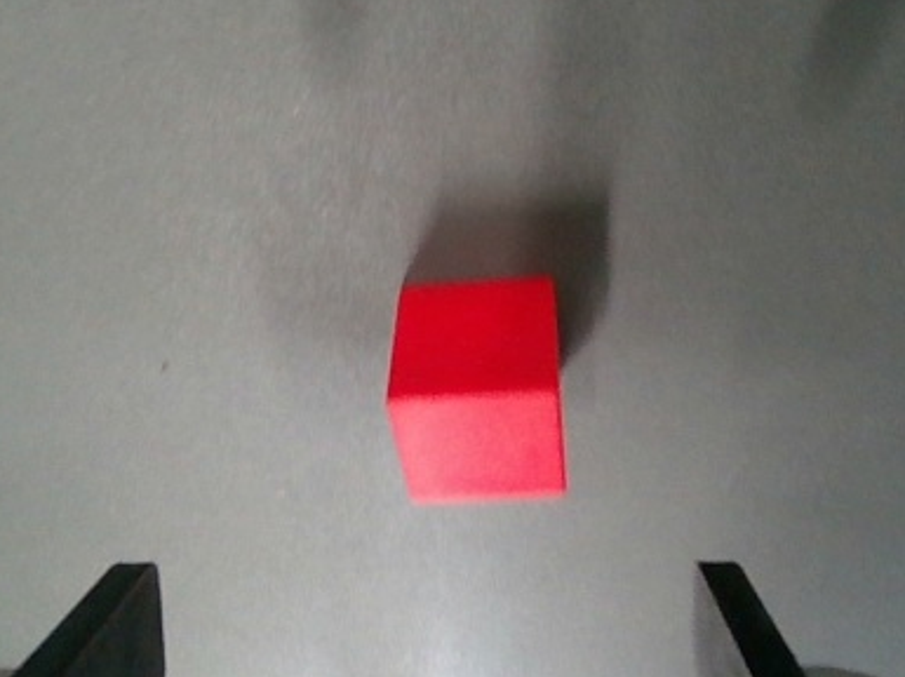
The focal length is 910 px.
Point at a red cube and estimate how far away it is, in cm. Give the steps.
Location: (476, 379)
Endpoints: (468, 283), (480, 499)
Apparent size = sqrt((480 - 468)**2 + (499 - 283)**2) = 216 px
Real size ~ 4.8 cm
Distance from the camera = focal length * real size / apparent size = 910 * 4.8 / 216 = 20.2 cm
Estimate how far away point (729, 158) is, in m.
0.185
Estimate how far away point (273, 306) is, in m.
0.220
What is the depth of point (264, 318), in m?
0.223
